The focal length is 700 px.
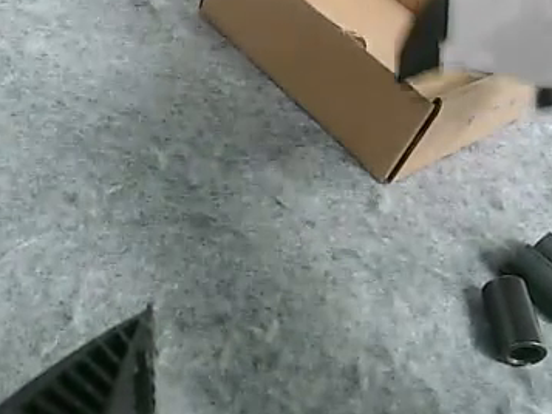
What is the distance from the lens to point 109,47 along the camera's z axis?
1.158ft

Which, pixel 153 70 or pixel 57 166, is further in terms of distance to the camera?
pixel 153 70

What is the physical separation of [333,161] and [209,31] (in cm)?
11.0

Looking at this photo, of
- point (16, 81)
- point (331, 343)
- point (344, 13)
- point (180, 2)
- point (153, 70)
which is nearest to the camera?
point (331, 343)

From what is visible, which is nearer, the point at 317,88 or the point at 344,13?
the point at 317,88

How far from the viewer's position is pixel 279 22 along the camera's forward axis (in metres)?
0.363

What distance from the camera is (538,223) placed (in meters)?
0.372

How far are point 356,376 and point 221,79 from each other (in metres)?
0.175

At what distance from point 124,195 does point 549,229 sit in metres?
0.219

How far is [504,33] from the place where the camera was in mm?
238

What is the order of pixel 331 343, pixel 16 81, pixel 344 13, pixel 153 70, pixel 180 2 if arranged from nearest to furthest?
pixel 331 343, pixel 16 81, pixel 153 70, pixel 180 2, pixel 344 13

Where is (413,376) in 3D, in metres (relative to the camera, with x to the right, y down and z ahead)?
(0.052, 0.065, 0.274)

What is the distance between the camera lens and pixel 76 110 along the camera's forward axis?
0.312m

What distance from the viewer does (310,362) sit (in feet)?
0.859

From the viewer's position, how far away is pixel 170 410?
228 mm

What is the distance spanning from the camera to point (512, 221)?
366 millimetres

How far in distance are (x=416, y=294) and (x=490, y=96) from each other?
0.113 meters

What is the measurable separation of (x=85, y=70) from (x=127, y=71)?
0.83 inches

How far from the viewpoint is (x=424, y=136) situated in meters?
0.330

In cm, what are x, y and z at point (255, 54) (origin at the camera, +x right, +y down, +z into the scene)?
(-1.1, -8.3, 38.2)

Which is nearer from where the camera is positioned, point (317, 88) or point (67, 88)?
point (67, 88)

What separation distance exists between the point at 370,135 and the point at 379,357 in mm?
117

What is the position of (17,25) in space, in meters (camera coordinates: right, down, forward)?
(-0.129, -0.091, 0.340)
